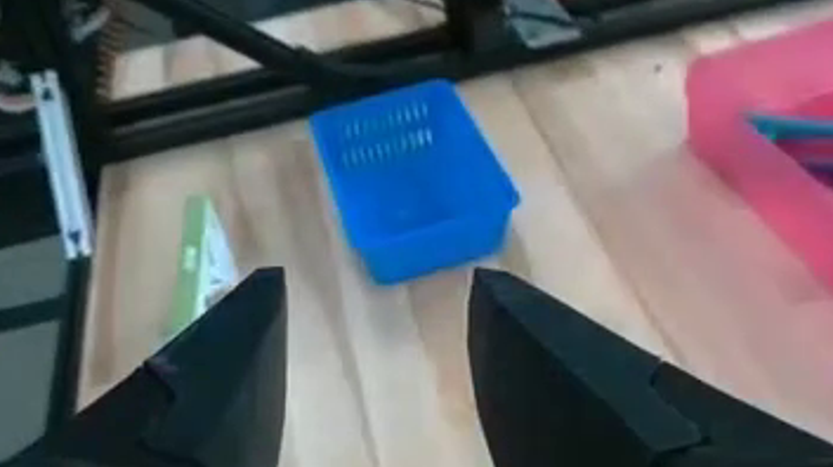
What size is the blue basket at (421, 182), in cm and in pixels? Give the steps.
Real span ≈ 12.8 cm
Opposite edges: (338, 205), (495, 153)
Span in pixels = √((495 − 338)² + (205 − 153)²) = 165 px
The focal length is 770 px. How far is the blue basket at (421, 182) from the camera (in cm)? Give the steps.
Depth = focal length × real span / span in pixels = 770 × 12.8 / 165 = 59.7 cm
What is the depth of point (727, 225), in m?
0.518
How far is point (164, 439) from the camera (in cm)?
6.1
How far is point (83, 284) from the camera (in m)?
0.588
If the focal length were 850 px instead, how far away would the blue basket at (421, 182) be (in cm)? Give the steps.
Depth = focal length × real span / span in pixels = 850 × 12.8 / 165 = 65.9 cm
